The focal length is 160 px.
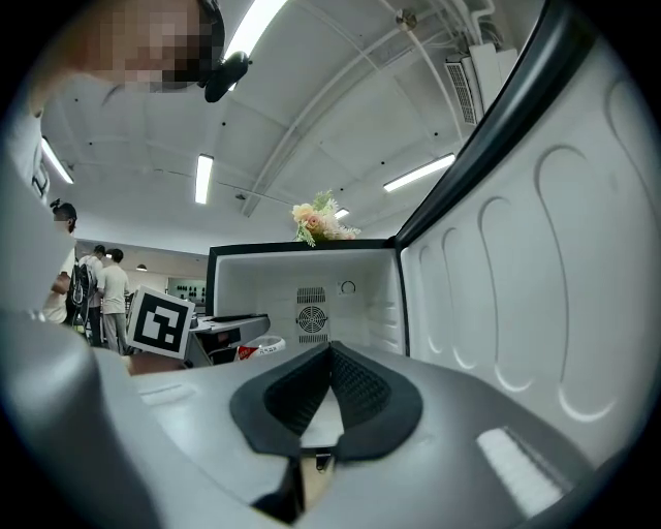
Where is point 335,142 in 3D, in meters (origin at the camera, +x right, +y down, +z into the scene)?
(0.071, -2.015, 2.191)

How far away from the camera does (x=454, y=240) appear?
135 millimetres

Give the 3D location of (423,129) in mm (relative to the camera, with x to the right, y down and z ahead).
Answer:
(1514, -2188, 1840)

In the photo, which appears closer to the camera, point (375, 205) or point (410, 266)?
point (410, 266)

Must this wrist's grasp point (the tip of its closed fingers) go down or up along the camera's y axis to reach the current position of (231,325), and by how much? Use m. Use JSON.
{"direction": "down", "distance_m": 0.030}

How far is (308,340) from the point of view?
1.462 ft

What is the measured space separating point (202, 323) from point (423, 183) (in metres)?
4.10

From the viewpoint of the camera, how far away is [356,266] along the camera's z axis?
40.0 centimetres

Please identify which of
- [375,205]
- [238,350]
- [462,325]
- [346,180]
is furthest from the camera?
[375,205]

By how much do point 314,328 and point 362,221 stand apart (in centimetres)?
458.9

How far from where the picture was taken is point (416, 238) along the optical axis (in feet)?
0.71

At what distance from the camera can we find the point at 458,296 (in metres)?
0.14

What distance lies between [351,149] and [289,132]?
42.65 inches

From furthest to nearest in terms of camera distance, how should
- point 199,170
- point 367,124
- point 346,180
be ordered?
point 346,180, point 367,124, point 199,170

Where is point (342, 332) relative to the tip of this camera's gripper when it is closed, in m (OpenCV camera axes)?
(0.043, 0.157, 0.351)

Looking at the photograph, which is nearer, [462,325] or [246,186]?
[462,325]

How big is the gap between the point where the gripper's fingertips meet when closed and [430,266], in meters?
0.17

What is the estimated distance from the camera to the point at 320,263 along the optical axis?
0.36m

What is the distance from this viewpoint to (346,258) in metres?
0.33

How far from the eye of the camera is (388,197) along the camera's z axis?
142.60 inches

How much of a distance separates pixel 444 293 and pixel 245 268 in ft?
1.21

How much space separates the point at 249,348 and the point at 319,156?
10.082ft

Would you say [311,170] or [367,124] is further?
[311,170]

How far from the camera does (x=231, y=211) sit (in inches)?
143.72

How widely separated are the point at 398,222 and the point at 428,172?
6.143ft

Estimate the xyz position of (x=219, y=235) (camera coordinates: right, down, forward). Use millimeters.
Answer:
(-2823, -737, 3437)

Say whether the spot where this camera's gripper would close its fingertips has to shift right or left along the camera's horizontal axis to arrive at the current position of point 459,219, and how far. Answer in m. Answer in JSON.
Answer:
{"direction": "right", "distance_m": 0.132}
